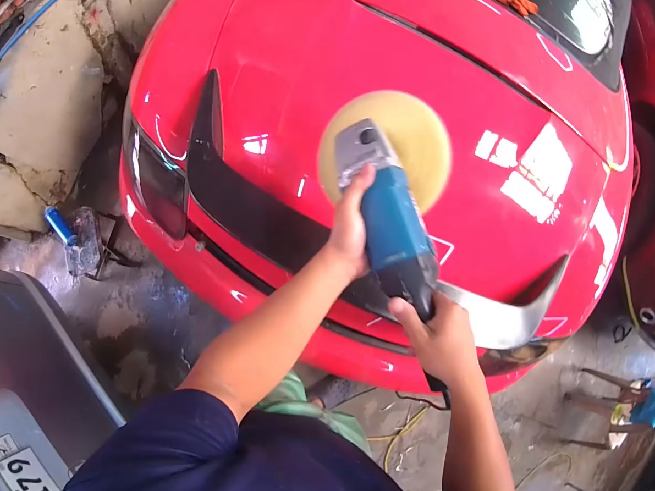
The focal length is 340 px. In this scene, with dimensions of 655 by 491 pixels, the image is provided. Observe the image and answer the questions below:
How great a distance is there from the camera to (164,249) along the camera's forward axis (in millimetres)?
823

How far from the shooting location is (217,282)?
2.555 ft

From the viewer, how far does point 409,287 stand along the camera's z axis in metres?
0.41

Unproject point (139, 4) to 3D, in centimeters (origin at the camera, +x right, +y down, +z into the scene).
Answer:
(-87.4, -113.5, 111.7)

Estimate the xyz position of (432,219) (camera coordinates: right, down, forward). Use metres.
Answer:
(0.272, -0.064, 0.849)

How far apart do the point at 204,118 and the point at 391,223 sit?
1.471ft

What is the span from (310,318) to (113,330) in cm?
139.4

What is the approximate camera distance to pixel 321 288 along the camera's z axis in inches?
16.83

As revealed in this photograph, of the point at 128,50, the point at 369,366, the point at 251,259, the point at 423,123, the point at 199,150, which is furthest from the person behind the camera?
the point at 128,50

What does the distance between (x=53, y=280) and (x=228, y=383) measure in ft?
5.29

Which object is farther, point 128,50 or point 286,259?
point 128,50

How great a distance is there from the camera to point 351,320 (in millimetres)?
829

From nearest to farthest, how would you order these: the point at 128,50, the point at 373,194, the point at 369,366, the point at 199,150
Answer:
the point at 373,194 < the point at 199,150 < the point at 369,366 < the point at 128,50

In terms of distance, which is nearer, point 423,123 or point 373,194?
point 373,194

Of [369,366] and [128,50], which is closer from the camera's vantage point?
[369,366]

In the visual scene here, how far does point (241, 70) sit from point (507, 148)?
1.02m

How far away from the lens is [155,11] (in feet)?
4.06

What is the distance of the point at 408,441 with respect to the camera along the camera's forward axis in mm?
1409

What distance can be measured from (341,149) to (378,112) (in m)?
0.10

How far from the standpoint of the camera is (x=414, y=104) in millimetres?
485

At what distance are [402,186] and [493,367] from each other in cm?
69.2

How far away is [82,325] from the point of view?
134.0cm

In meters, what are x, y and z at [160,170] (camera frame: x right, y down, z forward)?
(-0.414, -0.183, 0.755)
